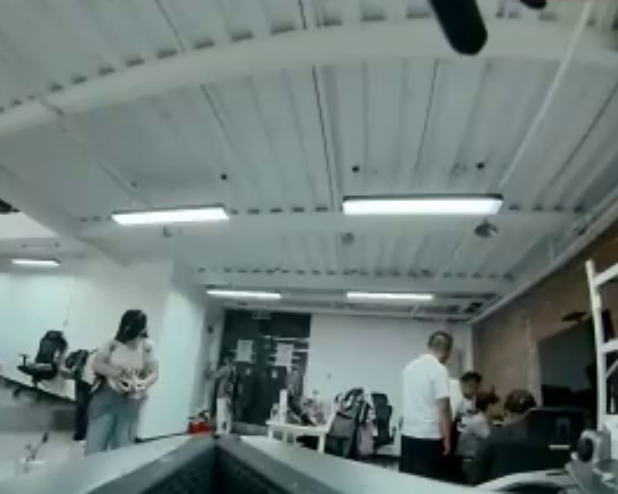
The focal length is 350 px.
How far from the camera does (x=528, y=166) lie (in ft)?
9.432

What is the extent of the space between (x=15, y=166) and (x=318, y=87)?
3151 millimetres

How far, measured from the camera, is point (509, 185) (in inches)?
123.80

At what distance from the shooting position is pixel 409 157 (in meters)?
2.852

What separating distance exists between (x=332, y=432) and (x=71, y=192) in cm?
391.9

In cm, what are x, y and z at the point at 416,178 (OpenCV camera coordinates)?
(93.1, -58.8, 310.6)

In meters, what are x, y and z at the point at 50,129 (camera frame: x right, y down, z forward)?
(-2.127, -1.065, 2.393)

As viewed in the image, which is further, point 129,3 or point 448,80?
point 448,80

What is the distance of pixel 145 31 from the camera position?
173.1 centimetres

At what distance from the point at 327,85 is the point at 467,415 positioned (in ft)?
11.079

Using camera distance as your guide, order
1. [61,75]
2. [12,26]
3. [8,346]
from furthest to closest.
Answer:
[8,346], [61,75], [12,26]

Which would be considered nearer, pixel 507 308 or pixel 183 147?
pixel 183 147

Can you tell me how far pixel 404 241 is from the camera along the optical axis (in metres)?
4.355

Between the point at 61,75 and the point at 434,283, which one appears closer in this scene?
the point at 61,75

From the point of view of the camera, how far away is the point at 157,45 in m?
1.835

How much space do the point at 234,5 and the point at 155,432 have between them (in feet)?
16.919

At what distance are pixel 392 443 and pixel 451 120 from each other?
217.97 inches

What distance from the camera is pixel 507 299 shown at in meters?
5.046

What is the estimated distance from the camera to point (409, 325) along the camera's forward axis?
20.510 feet

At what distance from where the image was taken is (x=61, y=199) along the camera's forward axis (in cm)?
347.3

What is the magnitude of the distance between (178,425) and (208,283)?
239.8cm

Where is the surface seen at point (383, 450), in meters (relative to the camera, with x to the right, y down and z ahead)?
(1.465, 3.548, 5.844)

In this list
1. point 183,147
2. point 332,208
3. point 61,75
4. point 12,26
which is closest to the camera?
point 12,26
